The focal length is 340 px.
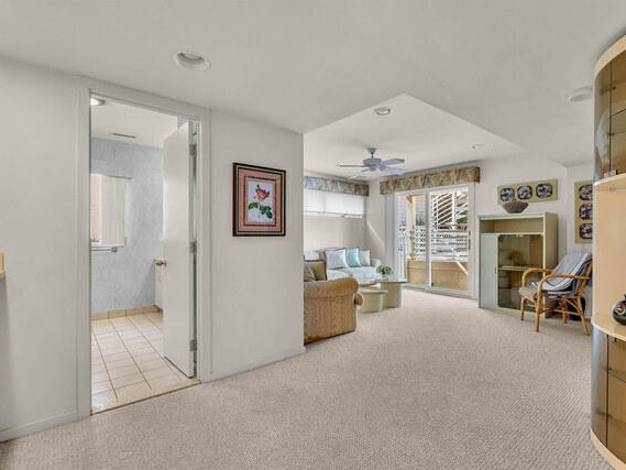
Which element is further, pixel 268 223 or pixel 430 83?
pixel 268 223

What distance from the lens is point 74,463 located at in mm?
1728

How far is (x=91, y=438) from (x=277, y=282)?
63.4 inches

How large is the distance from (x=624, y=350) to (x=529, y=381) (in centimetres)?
104

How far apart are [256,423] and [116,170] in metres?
3.96

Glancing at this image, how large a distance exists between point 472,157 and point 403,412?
4729mm

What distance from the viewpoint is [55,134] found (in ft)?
6.79

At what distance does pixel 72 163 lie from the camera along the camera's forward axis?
2126mm

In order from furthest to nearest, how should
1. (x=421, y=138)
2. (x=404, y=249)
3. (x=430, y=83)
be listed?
(x=404, y=249), (x=421, y=138), (x=430, y=83)

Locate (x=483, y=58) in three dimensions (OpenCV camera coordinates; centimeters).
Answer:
(96, -99, 186)

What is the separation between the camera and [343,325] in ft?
12.4

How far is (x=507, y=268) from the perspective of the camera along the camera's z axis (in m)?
4.89

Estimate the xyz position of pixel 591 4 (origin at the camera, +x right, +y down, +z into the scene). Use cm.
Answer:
(121, -100, 141)

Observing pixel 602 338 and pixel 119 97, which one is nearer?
pixel 602 338

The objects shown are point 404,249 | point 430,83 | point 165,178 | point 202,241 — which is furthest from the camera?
point 404,249

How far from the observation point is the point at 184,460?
5.66 feet

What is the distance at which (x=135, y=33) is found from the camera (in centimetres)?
169

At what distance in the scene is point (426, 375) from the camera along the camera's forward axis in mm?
2661

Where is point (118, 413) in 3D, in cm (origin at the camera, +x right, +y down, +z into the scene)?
(-124, 113, 221)

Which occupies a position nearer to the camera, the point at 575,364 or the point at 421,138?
the point at 575,364

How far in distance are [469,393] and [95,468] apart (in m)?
2.27

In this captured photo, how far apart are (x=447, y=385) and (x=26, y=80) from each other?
3336 millimetres

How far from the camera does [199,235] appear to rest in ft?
8.62
